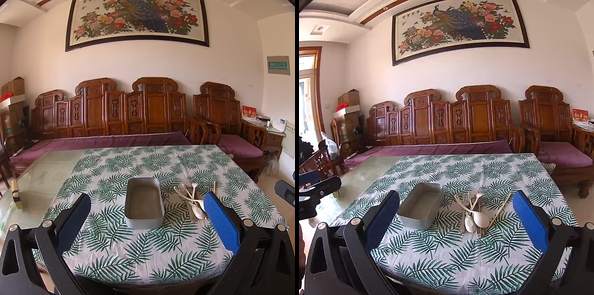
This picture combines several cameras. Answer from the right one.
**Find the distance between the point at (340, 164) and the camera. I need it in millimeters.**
Around 1578 millimeters

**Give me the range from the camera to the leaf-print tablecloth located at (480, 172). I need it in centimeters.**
Around 71.2 centimeters

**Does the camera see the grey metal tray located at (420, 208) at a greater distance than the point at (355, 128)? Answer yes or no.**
No

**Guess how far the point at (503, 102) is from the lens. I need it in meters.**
Around 1.415 meters

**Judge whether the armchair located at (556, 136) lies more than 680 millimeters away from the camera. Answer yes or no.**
Yes

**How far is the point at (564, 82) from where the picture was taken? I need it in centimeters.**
Around 111.5 centimeters

